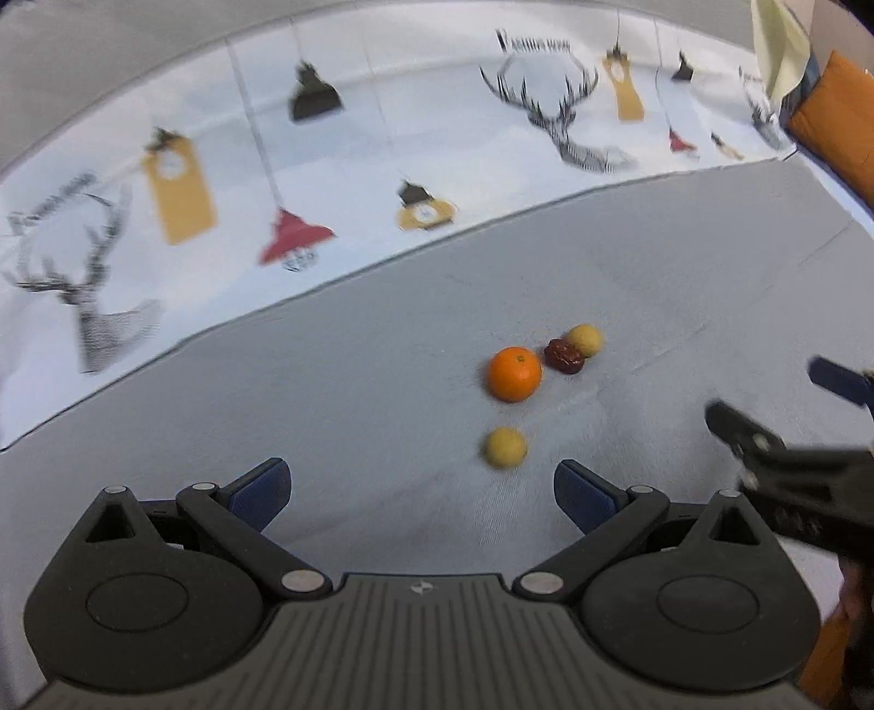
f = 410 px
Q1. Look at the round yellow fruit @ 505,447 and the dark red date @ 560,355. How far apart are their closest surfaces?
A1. 6.6 cm

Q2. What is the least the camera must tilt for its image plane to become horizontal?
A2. 34°

